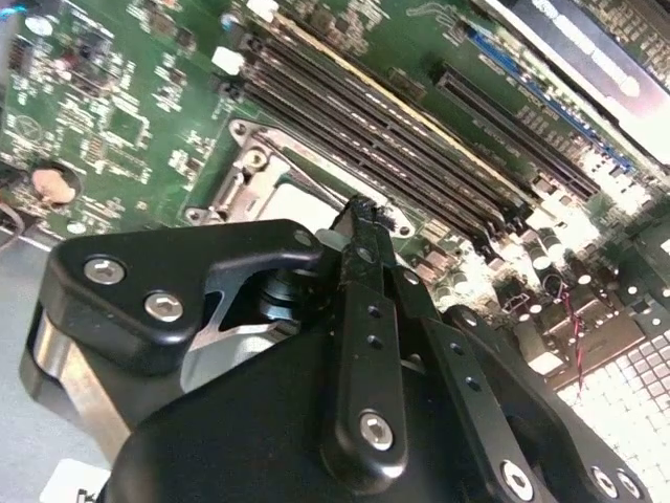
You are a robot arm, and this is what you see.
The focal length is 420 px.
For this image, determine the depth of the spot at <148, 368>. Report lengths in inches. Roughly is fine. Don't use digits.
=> Three inches.
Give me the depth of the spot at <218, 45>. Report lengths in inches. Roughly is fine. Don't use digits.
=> Seven inches.
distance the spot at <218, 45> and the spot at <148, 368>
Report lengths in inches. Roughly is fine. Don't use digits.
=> Six inches.
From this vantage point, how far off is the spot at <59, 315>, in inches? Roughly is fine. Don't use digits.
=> Three inches.
